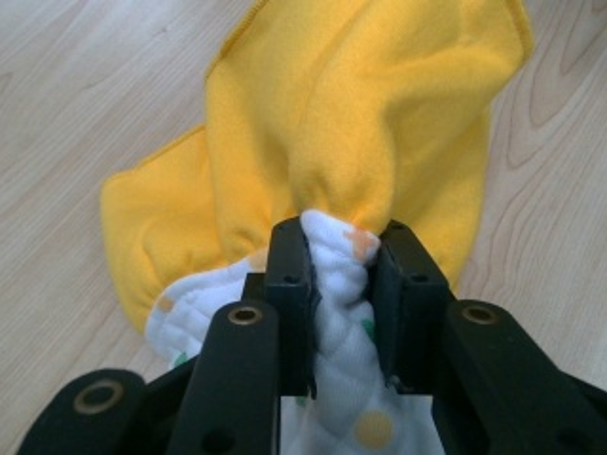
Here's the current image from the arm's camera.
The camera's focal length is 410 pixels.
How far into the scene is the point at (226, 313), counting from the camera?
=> around 72 millimeters
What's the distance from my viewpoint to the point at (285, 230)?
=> around 98 millimeters
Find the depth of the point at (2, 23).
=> around 249 millimeters
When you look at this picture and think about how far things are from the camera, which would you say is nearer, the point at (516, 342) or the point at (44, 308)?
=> the point at (516, 342)
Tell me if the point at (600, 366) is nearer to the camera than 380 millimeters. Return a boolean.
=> true
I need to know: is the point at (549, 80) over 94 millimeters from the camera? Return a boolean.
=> true
